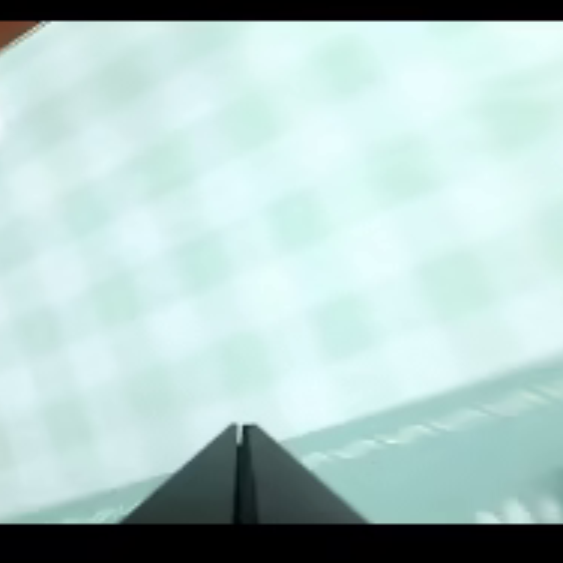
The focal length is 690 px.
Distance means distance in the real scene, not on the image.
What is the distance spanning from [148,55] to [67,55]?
0.237ft

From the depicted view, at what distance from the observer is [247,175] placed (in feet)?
1.697

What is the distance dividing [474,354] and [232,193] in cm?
20.9

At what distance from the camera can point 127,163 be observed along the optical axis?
21.43 inches

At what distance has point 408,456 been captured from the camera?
0.464m

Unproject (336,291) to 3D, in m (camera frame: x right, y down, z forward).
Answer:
(0.039, 0.008, 0.492)

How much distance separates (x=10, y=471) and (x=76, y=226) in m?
0.213

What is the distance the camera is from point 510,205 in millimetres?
460

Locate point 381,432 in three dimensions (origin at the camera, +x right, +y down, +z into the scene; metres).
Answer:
(0.068, 0.104, 0.471)

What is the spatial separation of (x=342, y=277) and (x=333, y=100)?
0.414 ft

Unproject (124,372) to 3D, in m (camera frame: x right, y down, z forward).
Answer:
(-0.123, 0.072, 0.530)

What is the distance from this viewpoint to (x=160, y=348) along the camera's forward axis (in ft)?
1.719

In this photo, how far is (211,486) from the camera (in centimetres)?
14.7

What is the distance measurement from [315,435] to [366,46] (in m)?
0.275

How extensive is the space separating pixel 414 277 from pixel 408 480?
0.138 metres

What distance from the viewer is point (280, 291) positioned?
0.503 meters

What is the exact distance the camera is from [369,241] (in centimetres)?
48.8

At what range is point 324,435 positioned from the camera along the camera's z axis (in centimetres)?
48.2
